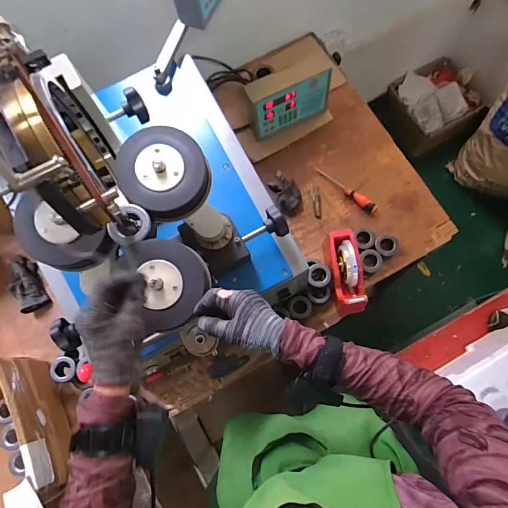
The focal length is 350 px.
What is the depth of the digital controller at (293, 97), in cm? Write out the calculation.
Opposite edges: (251, 112), (331, 79)
Physical span ≈ 23.8 cm
Span in pixels = sqrt((331 - 251)^2 + (112 - 79)^2) = 87 px
Distance = focal length * physical span / span in pixels = 350 * 23.8 / 87 = 95.7 cm
